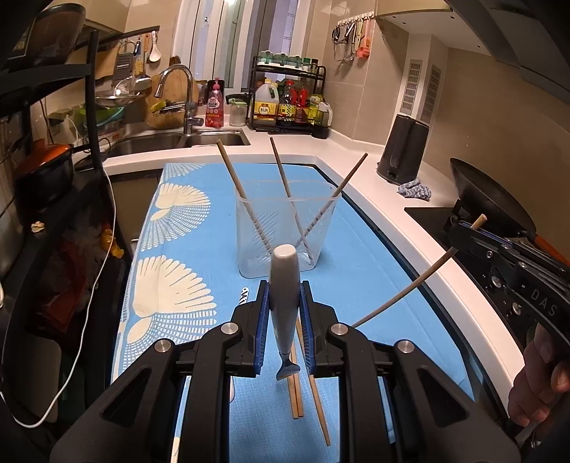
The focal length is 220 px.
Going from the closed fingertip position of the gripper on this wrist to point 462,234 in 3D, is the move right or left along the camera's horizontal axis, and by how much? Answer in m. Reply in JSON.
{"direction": "right", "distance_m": 0.133}

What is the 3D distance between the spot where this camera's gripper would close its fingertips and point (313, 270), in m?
0.277

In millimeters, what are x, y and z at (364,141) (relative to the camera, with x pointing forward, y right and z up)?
(949, 382, 434)

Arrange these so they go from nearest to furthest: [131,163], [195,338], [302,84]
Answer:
[195,338]
[131,163]
[302,84]

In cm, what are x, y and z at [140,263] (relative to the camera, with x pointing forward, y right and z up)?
(34.9, -27.6, -6.0)

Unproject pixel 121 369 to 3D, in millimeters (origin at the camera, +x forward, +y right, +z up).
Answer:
(191, -226, -190)

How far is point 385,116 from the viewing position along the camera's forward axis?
34.91 inches

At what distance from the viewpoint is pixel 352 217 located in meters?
0.571

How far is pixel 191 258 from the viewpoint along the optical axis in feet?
1.233

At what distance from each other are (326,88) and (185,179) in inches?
37.65

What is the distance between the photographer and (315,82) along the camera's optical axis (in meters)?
1.078

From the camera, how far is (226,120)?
1119mm

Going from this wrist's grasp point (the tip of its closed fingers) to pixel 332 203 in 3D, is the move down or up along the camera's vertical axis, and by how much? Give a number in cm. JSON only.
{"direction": "up", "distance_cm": 7.7}

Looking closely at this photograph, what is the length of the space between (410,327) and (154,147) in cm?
128.4

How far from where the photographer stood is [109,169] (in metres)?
0.571

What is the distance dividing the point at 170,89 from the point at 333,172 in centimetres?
96.3

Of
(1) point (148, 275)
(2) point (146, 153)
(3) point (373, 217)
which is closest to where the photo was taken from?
(1) point (148, 275)

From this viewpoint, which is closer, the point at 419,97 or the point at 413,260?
the point at 413,260

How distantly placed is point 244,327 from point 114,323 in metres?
0.813

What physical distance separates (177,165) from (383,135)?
0.942 m

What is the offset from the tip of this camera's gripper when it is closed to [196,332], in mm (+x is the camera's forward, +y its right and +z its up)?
(140, -126, -108)

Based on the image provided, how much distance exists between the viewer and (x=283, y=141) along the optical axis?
0.934 meters

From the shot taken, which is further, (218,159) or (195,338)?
(218,159)

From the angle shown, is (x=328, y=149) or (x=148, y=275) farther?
(x=328, y=149)

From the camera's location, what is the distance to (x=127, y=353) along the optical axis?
0.703 ft

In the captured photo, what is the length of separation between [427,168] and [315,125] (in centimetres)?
63.6

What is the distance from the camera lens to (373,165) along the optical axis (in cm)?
83.5
